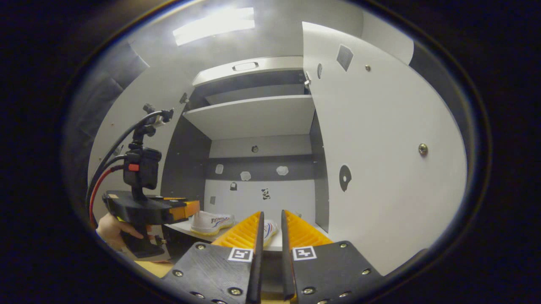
- Using depth, how far is the point at 341,120 from the point at 179,170? (Unit: inches) Tell me briefly.
- 20.4 inches
- For this image, is the camera closer to the point at 179,170 or not, when compared with the point at 341,120? (yes/no)
- no
- The point at 221,196 — depth? (Unit: inches) Answer in a sentence.
- It's about 22.0 inches away.
- Is it the point at 178,158 or the point at 334,214 that's farther from the camera? Tell me briefly.
- Farther: the point at 178,158
- i need the depth for the point at 181,111
(Unit: inches) Tell me briefly.
- Close to 16.3 inches.
- So how far is the point at 291,149 from the point at 181,111? (Unit: inches) Tell me briefly.
- Looks like 19.6 inches.
